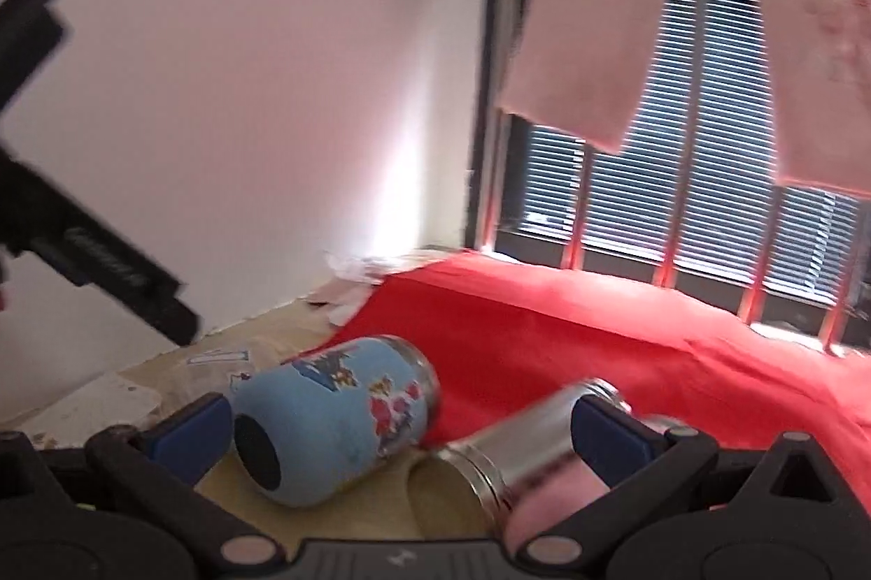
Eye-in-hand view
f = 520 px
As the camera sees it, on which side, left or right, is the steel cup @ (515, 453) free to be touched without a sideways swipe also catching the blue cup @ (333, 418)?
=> Right
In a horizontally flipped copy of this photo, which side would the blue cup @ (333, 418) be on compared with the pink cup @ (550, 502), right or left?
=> Right
